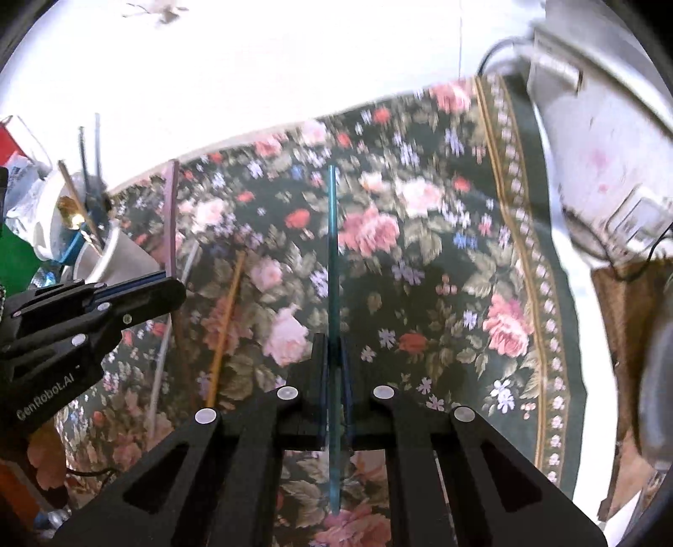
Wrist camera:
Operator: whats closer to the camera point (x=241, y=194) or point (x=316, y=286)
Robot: Point (x=316, y=286)
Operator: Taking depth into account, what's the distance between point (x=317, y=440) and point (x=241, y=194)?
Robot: About 31 cm
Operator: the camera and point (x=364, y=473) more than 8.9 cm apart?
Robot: Yes
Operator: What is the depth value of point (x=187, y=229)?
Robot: About 31 cm
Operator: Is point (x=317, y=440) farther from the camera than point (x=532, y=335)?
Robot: No
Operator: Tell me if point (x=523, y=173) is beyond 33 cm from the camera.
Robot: No
